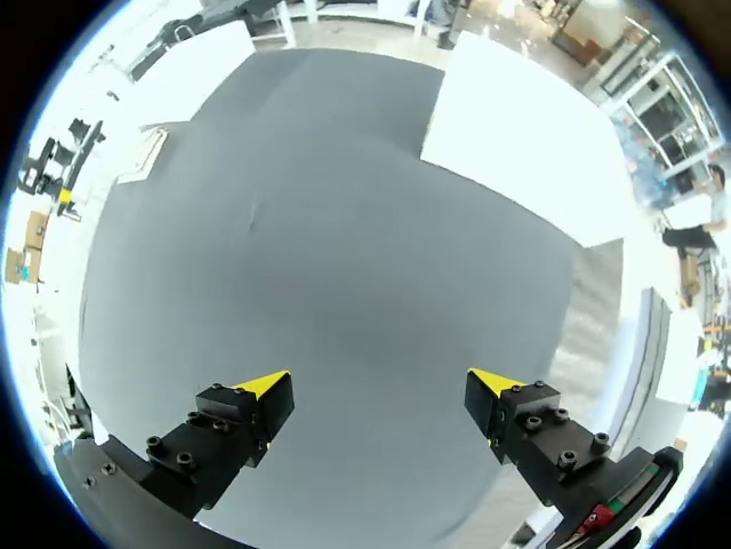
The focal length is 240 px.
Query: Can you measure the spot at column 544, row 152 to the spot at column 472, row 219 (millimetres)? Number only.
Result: 158
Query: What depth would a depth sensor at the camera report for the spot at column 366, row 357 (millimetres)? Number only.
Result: 320
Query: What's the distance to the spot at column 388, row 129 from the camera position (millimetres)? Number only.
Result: 363
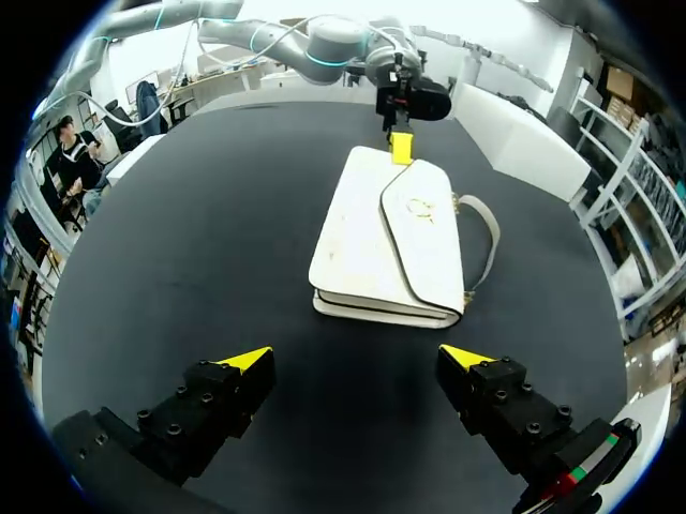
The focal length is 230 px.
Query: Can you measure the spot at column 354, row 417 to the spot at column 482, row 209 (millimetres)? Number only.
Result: 330
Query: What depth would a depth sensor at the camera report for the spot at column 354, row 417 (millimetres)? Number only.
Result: 161
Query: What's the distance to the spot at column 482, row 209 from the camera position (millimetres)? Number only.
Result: 309
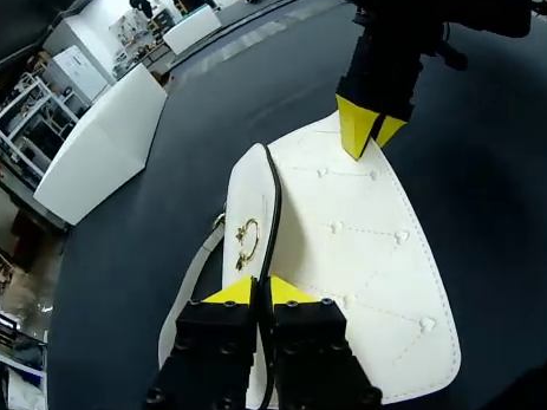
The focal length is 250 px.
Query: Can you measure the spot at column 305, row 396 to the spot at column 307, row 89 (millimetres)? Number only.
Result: 382
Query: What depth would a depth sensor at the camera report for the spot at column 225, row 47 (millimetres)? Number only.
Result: 755
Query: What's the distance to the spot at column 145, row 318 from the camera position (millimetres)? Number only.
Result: 245
